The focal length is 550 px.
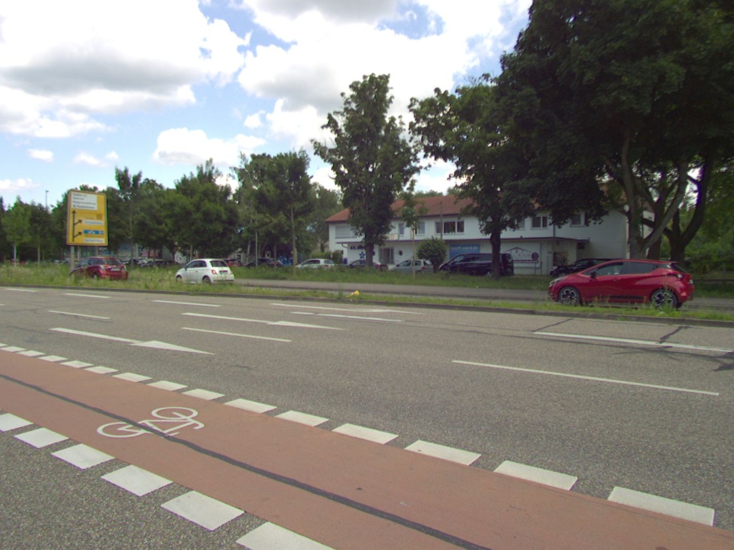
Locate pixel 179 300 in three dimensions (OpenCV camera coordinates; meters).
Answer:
(-6.30, 0.81, 18.20)

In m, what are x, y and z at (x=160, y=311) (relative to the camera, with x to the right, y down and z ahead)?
(-5.48, 0.94, 14.36)

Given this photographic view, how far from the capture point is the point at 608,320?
1198 cm

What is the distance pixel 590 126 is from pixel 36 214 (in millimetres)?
58862

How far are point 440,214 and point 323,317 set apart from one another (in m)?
50.1

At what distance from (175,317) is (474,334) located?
708cm

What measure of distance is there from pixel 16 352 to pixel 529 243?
43.4m

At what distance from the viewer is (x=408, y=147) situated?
1515 inches

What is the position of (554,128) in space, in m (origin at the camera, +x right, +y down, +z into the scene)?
(7.08, -5.42, 21.03)

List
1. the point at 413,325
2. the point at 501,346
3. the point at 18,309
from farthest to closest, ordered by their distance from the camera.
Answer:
the point at 18,309 > the point at 413,325 > the point at 501,346

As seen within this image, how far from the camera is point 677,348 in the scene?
27.9ft

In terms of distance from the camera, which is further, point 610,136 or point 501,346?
point 610,136

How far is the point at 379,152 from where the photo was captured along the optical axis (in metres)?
42.6

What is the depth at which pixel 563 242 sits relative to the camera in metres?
48.2

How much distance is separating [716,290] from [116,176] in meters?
44.5

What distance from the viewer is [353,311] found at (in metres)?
14.1

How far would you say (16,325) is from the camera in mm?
11463

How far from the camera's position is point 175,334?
10.2 metres

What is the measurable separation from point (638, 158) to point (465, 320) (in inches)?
506

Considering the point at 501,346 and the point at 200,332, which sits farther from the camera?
the point at 200,332

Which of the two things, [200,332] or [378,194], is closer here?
[200,332]

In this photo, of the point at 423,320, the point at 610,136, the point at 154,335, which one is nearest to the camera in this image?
the point at 154,335

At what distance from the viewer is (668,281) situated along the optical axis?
15710 millimetres
